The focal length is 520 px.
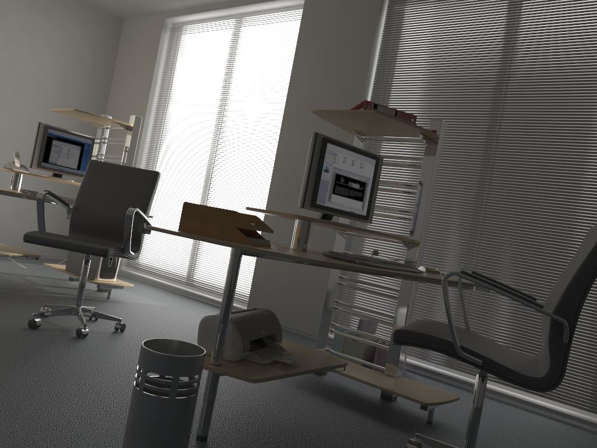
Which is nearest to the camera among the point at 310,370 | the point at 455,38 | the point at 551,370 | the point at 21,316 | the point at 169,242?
the point at 551,370

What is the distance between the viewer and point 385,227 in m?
3.98

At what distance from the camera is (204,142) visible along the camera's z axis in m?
5.34

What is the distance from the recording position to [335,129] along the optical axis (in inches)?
169

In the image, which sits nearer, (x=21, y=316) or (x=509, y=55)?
(x=21, y=316)

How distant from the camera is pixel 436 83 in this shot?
153 inches

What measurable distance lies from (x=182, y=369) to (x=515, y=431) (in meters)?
1.96

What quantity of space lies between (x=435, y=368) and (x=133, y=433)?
2538mm

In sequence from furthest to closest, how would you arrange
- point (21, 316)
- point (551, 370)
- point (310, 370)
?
point (21, 316) > point (310, 370) > point (551, 370)

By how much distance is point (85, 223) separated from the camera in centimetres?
336

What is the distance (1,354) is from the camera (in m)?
2.41

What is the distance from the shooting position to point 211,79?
17.7 ft

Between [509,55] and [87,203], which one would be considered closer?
[87,203]

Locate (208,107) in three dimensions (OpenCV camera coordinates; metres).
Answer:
(-0.94, -1.21, 5.37)

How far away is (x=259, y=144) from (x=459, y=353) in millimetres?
3506

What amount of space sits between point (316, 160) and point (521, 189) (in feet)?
5.47

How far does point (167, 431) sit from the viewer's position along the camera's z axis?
1593 millimetres

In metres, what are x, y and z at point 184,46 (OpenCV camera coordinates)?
(-1.25, -1.95, 5.68)

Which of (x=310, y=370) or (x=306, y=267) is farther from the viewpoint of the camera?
(x=306, y=267)

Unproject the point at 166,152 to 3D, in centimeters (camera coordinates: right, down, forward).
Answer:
(-149, -81, 583)

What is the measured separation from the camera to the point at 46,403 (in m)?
1.96

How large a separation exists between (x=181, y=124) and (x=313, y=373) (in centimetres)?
360

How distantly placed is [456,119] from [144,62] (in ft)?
12.6
